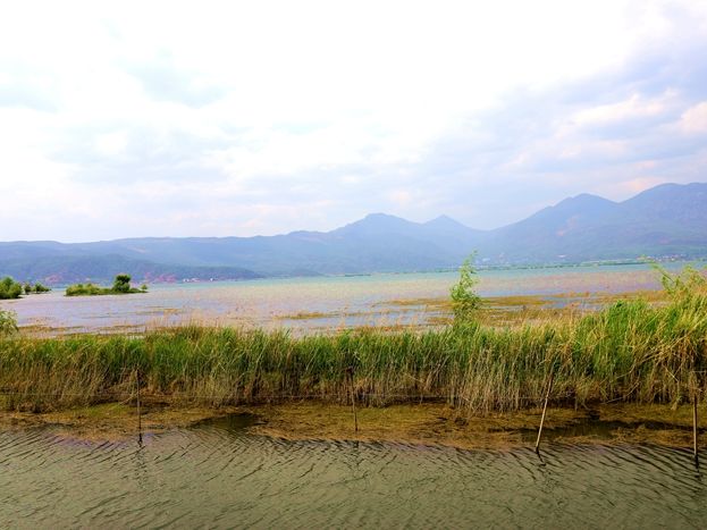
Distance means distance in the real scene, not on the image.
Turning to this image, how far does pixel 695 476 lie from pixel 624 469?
3.68 feet

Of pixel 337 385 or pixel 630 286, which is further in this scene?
pixel 630 286

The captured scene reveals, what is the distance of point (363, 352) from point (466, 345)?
9.93 ft

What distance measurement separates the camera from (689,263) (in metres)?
21.3

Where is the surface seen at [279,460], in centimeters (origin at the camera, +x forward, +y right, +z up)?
(1087, -154, -410)

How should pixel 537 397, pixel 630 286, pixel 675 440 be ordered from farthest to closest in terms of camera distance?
pixel 630 286, pixel 537 397, pixel 675 440

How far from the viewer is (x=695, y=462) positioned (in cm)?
978

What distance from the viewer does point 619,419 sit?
12655 mm

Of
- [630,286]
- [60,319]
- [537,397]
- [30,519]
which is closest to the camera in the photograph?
[30,519]

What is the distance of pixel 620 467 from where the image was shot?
32.1ft

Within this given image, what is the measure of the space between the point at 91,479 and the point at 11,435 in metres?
4.68

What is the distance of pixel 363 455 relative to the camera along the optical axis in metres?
11.0

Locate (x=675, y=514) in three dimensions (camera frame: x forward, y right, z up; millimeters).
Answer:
(7865, 4943, -3832)

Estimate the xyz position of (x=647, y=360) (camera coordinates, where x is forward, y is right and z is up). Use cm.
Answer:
(1371, 785, -255)

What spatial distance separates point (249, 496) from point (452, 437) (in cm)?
493

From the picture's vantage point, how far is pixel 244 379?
15.7 metres

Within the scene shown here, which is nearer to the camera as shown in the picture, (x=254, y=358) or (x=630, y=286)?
(x=254, y=358)

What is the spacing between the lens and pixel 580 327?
15.2 meters

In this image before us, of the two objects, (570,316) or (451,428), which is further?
(570,316)

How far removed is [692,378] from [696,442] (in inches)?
157

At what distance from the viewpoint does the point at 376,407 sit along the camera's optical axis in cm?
1445

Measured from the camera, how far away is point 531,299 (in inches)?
2135

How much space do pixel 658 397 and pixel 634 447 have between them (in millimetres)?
3868
